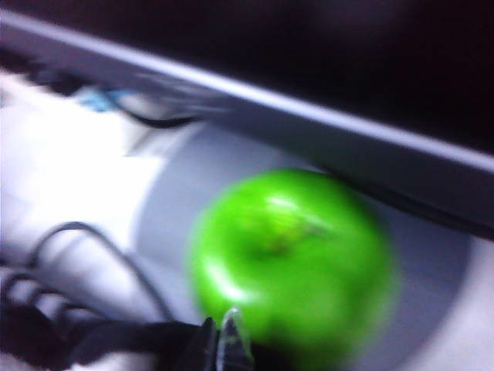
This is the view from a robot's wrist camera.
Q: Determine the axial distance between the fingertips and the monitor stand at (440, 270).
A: 0.07 m
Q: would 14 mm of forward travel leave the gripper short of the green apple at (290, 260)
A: yes
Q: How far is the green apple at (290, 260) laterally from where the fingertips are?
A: right by 0.02 m
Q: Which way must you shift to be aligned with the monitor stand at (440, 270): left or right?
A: right
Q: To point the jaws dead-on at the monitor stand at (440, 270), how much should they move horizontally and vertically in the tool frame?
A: right by 0.10 m, down by 0.05 m
